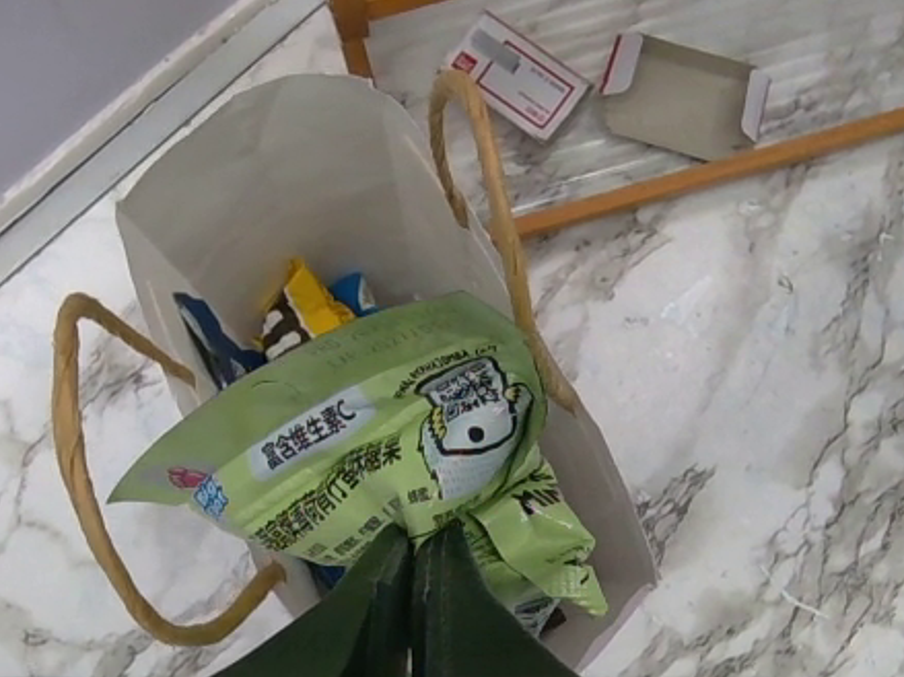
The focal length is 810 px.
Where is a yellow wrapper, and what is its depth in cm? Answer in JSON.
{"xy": [309, 299], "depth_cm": 30.4}
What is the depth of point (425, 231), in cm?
27.3
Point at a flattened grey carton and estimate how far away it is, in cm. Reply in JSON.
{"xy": [686, 101], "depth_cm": 41.6}
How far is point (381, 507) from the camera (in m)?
0.139
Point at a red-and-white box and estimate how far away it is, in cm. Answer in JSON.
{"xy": [511, 73], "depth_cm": 40.3}
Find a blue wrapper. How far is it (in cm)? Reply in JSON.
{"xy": [206, 332], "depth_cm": 24.2}
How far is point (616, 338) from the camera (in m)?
0.408
